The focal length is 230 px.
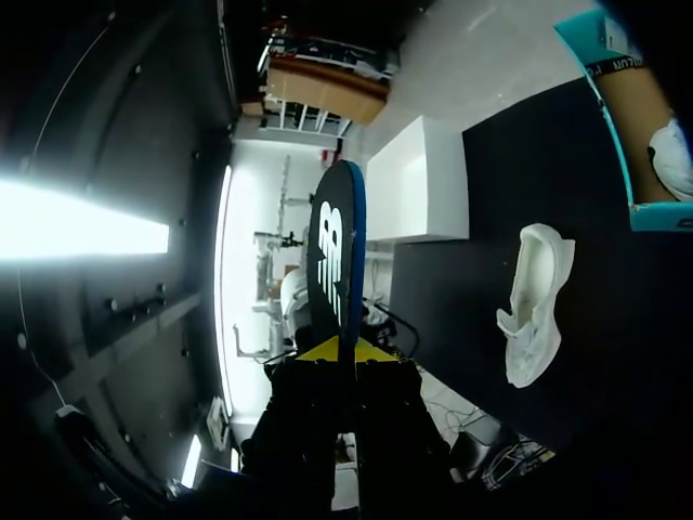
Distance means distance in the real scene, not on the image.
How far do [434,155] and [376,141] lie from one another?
2.99m

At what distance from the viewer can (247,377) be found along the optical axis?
14.636 ft

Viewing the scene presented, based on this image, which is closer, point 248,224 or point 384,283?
point 384,283

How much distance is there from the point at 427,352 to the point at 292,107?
15.879 feet

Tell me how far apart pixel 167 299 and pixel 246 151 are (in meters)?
3.45

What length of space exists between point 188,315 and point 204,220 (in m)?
2.13

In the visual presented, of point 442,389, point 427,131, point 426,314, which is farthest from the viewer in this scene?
point 442,389

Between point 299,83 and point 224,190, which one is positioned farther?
point 224,190

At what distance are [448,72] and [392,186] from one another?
1.78 metres

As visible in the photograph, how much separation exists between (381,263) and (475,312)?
91.57 inches

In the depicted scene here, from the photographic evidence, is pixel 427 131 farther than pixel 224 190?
No

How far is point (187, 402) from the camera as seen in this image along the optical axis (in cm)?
337.0

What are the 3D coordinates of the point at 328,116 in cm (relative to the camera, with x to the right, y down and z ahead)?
(-44.8, -313.3, 447.9)

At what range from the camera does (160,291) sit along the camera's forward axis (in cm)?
298.9

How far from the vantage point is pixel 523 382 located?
0.27 metres

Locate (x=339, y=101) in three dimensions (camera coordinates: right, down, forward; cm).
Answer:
(-13.7, -232.7, 289.7)

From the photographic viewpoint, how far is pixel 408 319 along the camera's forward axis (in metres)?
0.76

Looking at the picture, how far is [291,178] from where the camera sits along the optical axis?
4.56 metres

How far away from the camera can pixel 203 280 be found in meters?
4.18

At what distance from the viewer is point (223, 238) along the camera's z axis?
14.109 feet

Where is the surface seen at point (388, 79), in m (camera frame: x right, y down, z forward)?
(0.597, -2.649, 2.672)

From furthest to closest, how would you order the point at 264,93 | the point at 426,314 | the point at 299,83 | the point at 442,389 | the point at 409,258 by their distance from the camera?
the point at 264,93, the point at 299,83, the point at 442,389, the point at 409,258, the point at 426,314

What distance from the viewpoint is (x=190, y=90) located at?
2430mm
